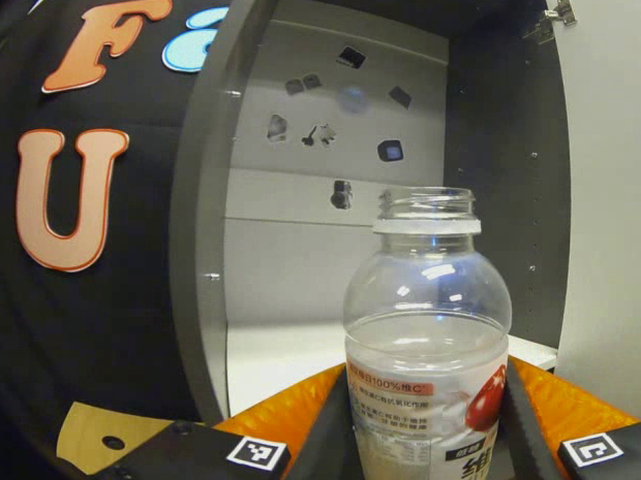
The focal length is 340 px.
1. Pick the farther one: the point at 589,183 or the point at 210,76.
The point at 589,183
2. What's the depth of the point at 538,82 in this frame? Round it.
30 cm
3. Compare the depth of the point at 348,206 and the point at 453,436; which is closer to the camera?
The point at 453,436
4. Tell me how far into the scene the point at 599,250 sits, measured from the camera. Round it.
23 cm
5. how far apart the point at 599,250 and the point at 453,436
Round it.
26 cm
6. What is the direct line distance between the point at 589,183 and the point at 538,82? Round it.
18 cm
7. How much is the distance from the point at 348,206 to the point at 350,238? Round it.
5 cm
